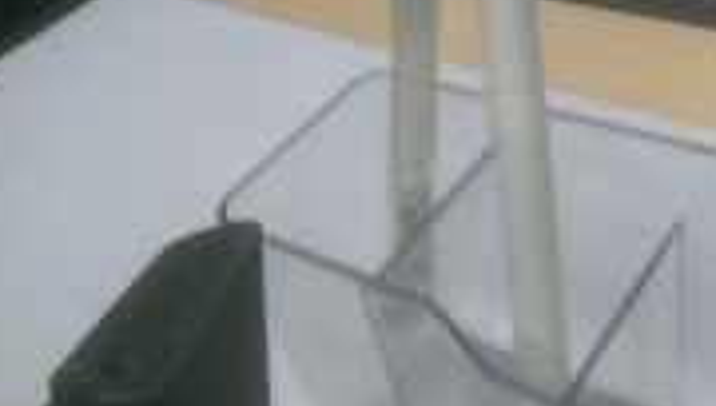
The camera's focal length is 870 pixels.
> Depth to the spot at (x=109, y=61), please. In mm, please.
It's about 482mm away.
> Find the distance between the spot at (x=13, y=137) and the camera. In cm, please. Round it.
Somewhere near 44cm.
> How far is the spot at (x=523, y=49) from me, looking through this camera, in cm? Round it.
Around 18cm.
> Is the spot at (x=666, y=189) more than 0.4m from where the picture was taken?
no
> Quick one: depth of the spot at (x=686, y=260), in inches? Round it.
Its depth is about 8in.
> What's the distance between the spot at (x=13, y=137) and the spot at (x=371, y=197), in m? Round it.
Close to 0.28m.
